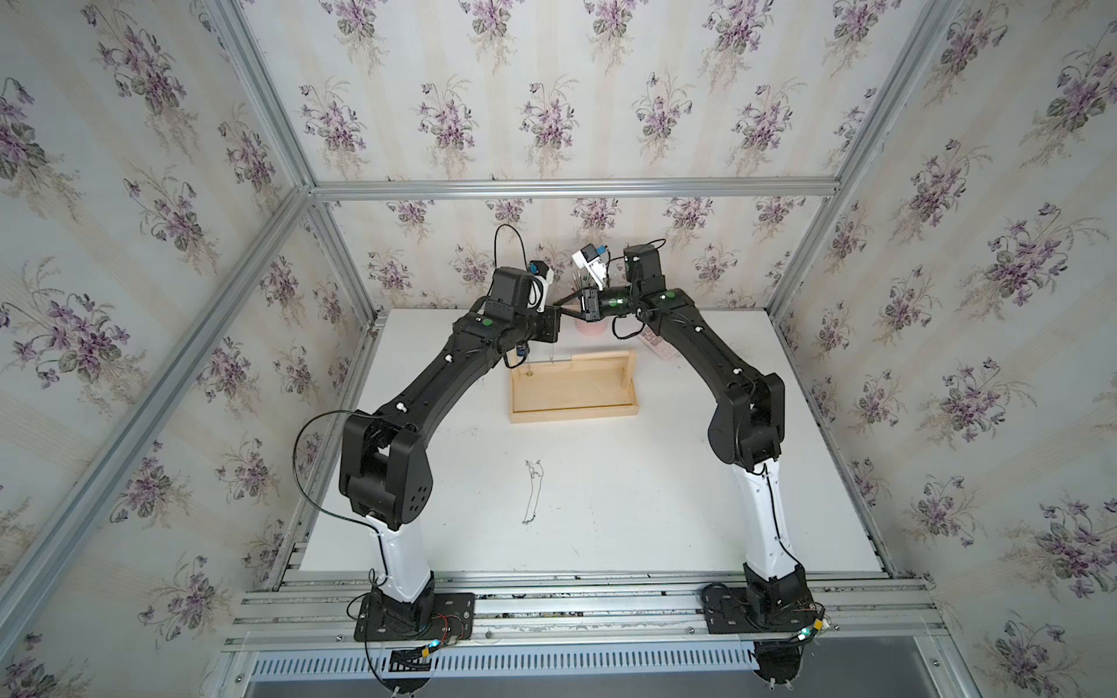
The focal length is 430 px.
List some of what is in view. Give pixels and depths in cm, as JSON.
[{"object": "wooden jewelry display stand", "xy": [603, 387], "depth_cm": 106.3}]
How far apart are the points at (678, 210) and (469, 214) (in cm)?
51.7
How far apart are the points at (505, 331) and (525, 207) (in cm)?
50.0
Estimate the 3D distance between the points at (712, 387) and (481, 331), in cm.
35.3
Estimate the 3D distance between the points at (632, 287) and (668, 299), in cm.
7.2
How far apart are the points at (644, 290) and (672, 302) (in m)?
0.06
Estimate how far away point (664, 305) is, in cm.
72.7
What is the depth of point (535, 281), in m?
0.69
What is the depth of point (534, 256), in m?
1.14
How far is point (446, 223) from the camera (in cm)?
105.3
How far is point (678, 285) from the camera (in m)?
1.22
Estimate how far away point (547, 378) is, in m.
1.07
